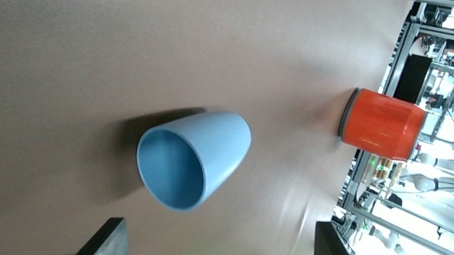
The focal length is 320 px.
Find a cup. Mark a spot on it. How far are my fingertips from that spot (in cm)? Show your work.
Where the fingertips would meet: at (221, 238), depth ≈ 16.4 cm
Cup: at (193, 170), depth ≈ 32.2 cm
Ahead = object depth - fingertip depth = 32.2 - 16.4 = 15.8 cm
Right of the fingertips ≈ -3.8 cm
Down from the fingertips ≈ -0.9 cm
Total distance = √(ahead² + right² + down²) = √(15.8² + (-3.8)² + (-0.9)²) = 16.3 cm
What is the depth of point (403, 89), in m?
1.816
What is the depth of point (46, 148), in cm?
21.8
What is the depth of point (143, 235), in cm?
34.1
